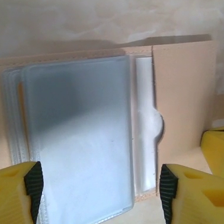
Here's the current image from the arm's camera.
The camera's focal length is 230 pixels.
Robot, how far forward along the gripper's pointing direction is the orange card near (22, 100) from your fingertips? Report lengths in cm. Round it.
3 cm

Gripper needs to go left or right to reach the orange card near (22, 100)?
Left

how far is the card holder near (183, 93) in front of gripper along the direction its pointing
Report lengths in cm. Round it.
8 cm

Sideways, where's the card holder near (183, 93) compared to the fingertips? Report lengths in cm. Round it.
6 cm right

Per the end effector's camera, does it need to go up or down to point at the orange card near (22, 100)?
Up

